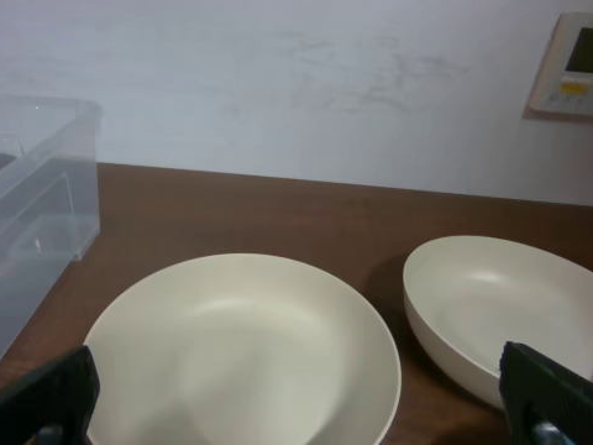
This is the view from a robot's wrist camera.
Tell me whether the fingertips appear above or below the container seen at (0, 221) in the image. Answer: below
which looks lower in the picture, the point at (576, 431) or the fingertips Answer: the point at (576, 431)
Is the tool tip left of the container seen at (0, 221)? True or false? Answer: false
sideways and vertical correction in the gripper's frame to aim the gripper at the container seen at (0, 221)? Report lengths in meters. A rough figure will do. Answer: left by 0.18 and down by 0.03
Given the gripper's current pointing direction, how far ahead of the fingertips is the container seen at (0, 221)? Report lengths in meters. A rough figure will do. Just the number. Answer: 0.15
